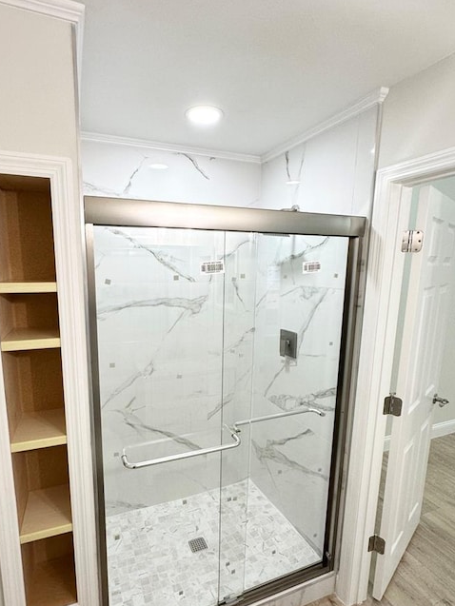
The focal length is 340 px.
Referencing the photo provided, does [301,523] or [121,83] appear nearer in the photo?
[121,83]

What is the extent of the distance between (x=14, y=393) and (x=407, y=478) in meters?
1.88

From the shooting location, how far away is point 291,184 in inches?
84.8

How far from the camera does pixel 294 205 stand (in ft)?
7.04

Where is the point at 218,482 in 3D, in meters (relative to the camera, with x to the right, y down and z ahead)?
(-0.07, 1.17, 2.17)

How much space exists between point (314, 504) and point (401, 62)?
82.5 inches

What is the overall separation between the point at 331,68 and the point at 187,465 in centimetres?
224

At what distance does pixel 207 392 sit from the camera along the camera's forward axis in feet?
7.27

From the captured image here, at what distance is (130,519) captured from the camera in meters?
2.06

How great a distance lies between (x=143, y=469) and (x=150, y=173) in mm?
1871

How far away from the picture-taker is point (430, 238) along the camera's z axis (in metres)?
1.58

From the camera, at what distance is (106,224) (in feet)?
3.44

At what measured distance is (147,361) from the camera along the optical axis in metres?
2.08

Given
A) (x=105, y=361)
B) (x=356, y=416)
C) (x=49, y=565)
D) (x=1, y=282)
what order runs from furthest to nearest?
1. (x=105, y=361)
2. (x=356, y=416)
3. (x=49, y=565)
4. (x=1, y=282)

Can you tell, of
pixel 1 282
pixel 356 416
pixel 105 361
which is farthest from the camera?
pixel 105 361

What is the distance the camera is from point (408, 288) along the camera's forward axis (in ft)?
5.15

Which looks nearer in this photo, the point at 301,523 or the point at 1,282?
the point at 1,282

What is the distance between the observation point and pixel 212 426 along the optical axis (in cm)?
220

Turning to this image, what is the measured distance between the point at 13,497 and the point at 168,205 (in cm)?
103

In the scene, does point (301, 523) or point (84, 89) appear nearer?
point (84, 89)

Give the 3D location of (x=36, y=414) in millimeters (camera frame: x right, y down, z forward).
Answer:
(-707, 413, 1194)

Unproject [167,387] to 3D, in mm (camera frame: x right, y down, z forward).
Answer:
(-392, 545, 2139)

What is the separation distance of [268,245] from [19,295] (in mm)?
1336
